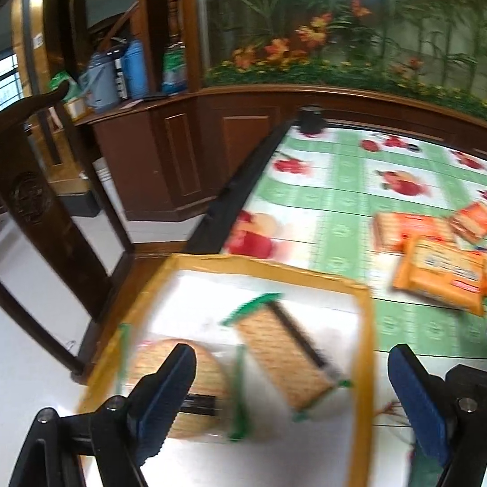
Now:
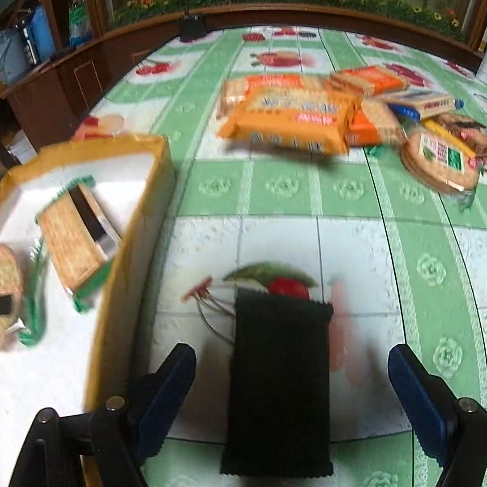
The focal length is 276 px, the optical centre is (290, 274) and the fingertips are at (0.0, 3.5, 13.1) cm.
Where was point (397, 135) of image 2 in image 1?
out of view
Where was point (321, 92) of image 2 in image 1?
[464, 255]
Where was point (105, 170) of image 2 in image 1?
[302, 294]
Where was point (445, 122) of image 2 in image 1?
out of view
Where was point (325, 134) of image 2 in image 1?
[472, 301]
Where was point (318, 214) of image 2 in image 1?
[457, 356]
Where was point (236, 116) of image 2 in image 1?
[407, 270]
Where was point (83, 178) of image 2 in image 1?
[278, 295]
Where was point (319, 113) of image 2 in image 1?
[468, 281]
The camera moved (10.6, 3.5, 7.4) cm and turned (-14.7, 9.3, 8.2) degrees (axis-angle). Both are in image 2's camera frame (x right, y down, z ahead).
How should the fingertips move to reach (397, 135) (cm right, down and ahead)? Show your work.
Same point in image 1: out of view, so can't triangulate
Depth ≈ 19.3 cm
Right of the camera ≈ 8.8 cm
Down from the camera ≈ -11.4 cm
From the fingertips = (right, down, depth) - fingertips = (8.8, -11.4, 19.3) - (0.0, 3.5, 13.1) = (8.8, -14.9, 6.2) cm
Between the fingers? no
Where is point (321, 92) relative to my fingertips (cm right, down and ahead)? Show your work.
Same point in image 1: (464, 255)
Lens distortion: too large to triangulate
Depth ≈ 18.1 cm
Right of the camera ≈ 2.4 cm
Down from the camera ≈ -14.3 cm
From the fingertips = (right, down, depth) - fingertips = (2.4, -14.3, 18.1) - (0.0, 3.5, 13.1) = (2.4, -17.8, 5.0) cm
Between the fingers? no
